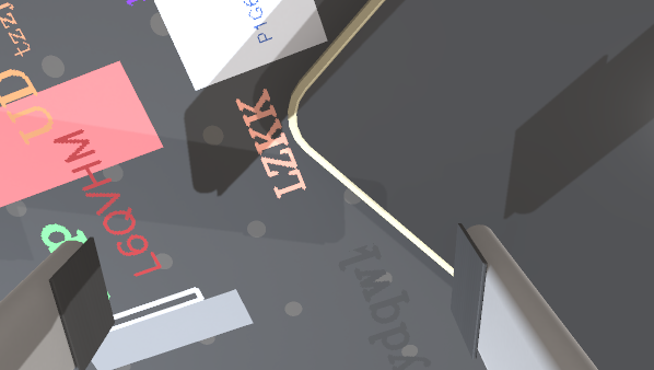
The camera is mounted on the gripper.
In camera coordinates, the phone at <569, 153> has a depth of 10.9 cm.
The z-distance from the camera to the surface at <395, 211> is 11.2 cm.
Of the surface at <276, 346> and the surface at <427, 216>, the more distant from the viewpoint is the surface at <276, 346>.
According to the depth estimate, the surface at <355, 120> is 10.4 cm from the camera.
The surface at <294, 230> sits 12.1 cm from the camera.
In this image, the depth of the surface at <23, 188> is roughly 11.4 cm.
